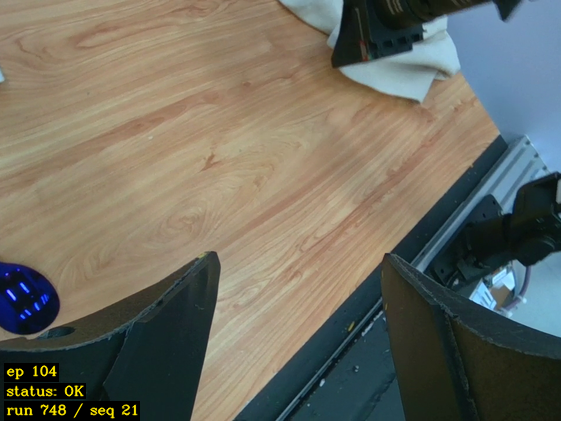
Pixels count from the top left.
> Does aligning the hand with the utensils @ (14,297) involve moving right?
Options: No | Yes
No
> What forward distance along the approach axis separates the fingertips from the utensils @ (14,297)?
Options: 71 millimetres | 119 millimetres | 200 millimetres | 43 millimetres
43 millimetres
